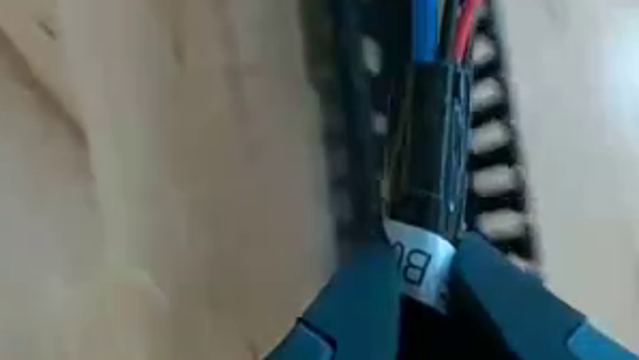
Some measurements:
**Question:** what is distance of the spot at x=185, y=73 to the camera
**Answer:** Roughly 220 mm.

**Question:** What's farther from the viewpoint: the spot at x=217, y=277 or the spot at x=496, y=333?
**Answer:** The spot at x=217, y=277, I'd say.

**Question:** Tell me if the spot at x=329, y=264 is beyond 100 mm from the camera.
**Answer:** Yep

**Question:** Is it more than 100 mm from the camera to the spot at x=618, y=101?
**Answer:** Yep

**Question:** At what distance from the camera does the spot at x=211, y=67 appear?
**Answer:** The camera is 223 mm from the spot at x=211, y=67.

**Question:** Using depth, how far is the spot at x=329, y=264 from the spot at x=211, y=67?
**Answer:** Estimated: 73 mm.

